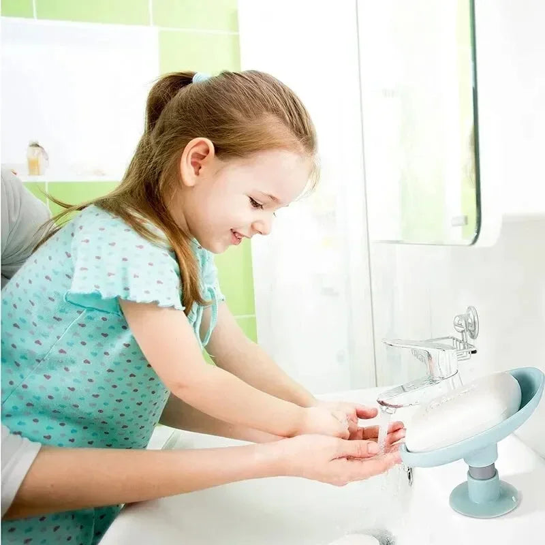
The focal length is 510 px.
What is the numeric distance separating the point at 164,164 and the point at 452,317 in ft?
1.63

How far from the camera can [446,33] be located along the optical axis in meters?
0.56

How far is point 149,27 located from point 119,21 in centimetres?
7

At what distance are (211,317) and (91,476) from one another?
0.32 metres

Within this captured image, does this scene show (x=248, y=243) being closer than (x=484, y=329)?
No

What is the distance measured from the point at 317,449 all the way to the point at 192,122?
434 mm

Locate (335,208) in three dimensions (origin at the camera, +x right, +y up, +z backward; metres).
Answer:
(0.15, 0.15, -1.18)

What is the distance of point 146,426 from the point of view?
0.70 meters

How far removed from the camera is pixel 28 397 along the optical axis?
607 mm

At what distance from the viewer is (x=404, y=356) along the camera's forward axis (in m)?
1.07

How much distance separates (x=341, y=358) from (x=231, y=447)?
682mm

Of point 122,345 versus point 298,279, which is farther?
point 298,279

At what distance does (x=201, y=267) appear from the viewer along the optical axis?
0.76 meters

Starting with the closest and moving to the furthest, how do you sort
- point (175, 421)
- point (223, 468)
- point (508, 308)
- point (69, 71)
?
point (223, 468) < point (508, 308) < point (175, 421) < point (69, 71)

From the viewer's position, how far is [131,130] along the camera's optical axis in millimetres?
1186

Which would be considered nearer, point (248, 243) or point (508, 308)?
point (508, 308)

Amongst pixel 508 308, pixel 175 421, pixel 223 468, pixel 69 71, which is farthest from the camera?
pixel 69 71

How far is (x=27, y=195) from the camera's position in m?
0.79

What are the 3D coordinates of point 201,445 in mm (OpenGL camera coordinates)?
(-108, -265, -777)

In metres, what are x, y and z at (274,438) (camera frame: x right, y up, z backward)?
(0.00, -0.23, -0.71)

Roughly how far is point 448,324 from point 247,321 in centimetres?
53

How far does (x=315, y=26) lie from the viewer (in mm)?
1149

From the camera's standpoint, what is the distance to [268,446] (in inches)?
22.0
